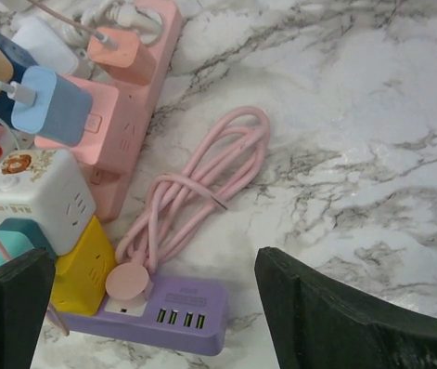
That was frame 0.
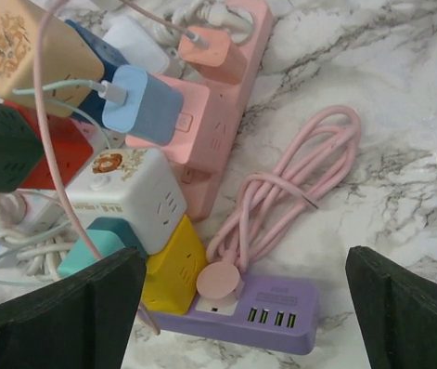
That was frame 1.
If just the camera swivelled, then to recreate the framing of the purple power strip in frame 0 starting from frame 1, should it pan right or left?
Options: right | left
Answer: right
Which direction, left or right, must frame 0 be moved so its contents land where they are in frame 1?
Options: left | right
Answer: right
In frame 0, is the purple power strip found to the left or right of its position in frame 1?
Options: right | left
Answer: left
